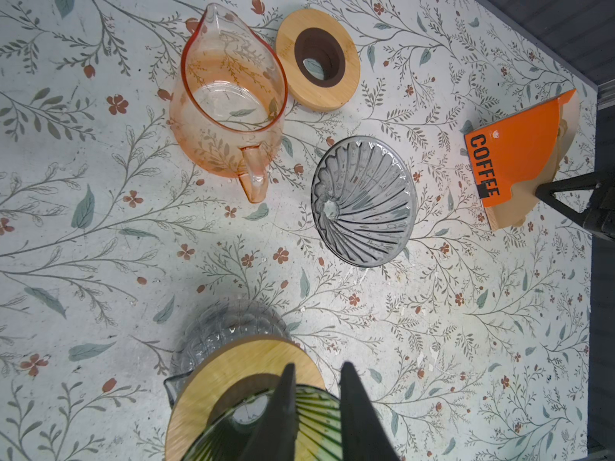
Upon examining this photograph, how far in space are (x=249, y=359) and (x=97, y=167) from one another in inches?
8.05

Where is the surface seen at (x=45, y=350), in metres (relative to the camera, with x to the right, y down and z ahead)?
(-0.209, 0.090, 0.216)

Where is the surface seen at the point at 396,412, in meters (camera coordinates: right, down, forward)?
(0.116, 0.220, 0.330)

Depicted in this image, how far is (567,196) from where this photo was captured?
48.7cm

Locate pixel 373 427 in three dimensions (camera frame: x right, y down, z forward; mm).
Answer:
(17, 47, 65)

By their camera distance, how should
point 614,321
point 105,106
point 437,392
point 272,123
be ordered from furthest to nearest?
point 614,321
point 437,392
point 105,106
point 272,123

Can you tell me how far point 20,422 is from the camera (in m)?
0.21

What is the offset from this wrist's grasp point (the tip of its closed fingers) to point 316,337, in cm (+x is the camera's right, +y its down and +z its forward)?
(0.8, 6.4, 20.2)

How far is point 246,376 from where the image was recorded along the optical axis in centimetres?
16.5

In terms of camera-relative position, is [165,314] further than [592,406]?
No

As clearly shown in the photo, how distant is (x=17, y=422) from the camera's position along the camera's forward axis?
0.21m

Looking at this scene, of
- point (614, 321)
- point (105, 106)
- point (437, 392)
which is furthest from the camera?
point (614, 321)

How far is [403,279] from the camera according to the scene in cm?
34.2

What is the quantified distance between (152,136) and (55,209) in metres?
0.10

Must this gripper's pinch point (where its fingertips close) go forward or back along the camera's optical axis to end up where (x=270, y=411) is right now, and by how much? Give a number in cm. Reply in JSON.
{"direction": "back", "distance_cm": 2.3}

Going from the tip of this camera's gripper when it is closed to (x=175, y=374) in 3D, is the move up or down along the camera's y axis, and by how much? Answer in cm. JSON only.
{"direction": "down", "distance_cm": 7.4}

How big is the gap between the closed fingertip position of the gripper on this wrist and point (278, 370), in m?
0.09

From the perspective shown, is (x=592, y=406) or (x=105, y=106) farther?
(x=592, y=406)

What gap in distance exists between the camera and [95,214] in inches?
9.09

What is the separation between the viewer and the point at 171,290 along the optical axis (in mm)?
248

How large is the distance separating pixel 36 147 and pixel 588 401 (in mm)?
964

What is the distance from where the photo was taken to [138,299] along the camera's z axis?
0.785 feet

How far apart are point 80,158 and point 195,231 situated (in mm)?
107

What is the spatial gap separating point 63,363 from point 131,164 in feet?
0.54

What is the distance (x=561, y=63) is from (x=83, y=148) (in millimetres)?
795

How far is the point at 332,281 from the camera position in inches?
12.07

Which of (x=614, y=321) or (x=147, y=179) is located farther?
(x=614, y=321)
